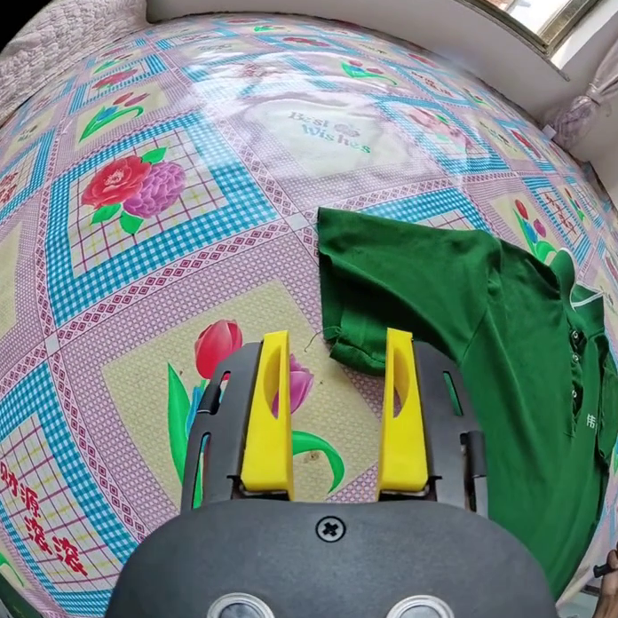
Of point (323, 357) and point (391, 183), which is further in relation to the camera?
point (391, 183)

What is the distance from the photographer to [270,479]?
5.8cm

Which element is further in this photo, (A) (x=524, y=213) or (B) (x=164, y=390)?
(A) (x=524, y=213)

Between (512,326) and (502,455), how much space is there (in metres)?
0.144

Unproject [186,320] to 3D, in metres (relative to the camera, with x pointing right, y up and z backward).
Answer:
(-0.095, -0.007, -0.182)

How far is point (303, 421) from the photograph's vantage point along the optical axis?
0.166 meters

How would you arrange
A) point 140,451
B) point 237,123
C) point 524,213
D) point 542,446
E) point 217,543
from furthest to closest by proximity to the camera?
point 524,213
point 237,123
point 542,446
point 140,451
point 217,543

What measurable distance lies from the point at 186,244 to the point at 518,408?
361 mm

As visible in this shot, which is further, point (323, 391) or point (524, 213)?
point (524, 213)

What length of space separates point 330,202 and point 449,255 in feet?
0.447

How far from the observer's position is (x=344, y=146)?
0.928ft

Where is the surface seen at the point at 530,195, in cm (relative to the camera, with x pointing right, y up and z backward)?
(44.4, 25.4, -35.7)

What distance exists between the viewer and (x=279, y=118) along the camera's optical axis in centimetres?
28.9

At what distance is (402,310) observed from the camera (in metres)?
0.202

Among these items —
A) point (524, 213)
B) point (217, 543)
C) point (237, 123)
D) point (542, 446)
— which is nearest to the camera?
point (217, 543)

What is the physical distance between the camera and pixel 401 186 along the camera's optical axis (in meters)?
0.273

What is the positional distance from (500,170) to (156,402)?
0.623 m

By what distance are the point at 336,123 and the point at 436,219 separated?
19.7 cm

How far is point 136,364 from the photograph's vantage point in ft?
0.537

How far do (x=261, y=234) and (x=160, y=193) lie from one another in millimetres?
121

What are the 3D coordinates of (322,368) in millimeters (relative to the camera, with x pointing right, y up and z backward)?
(10, -44, -183)

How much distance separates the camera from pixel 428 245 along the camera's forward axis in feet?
0.774

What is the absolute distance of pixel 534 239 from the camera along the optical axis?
11.84 inches
